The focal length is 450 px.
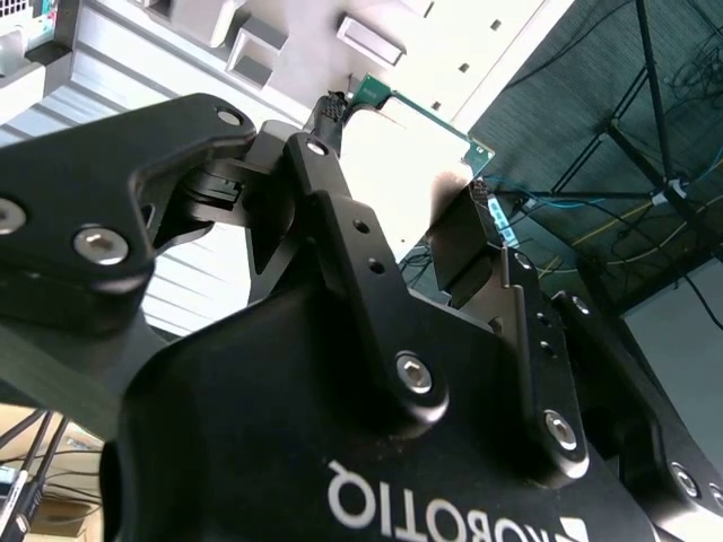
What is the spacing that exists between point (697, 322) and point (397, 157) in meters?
1.281

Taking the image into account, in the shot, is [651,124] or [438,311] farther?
[651,124]

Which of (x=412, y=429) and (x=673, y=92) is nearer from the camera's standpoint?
(x=412, y=429)

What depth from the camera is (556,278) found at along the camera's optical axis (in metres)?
1.586

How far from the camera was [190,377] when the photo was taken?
0.199 ft

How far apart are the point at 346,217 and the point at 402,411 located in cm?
4.3

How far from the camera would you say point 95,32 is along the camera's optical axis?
375 mm

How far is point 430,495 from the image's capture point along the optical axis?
2.57 inches

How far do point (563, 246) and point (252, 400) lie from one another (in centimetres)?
156.8

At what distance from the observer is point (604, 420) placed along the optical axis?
4.31 inches

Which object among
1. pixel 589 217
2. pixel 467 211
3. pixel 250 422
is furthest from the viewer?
pixel 589 217

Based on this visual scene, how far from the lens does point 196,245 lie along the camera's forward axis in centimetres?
52.5

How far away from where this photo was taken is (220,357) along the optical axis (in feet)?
0.214

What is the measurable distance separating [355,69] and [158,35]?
169 millimetres

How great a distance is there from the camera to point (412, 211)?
16.3 cm

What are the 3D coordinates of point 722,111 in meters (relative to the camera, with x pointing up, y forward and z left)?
(0.432, 1.208, -0.992)

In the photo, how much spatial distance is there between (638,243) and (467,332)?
1.661 metres

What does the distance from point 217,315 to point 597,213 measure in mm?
1265

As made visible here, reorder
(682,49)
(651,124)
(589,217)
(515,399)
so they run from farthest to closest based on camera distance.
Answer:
(589,217) → (651,124) → (682,49) → (515,399)

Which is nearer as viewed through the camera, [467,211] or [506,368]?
[506,368]

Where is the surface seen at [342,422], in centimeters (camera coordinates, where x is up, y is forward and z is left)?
(-2.3, 6.7, 0.2)

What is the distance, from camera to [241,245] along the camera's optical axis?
1.718 feet

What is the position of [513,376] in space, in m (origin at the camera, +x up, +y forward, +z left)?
(-0.021, 0.088, -0.031)
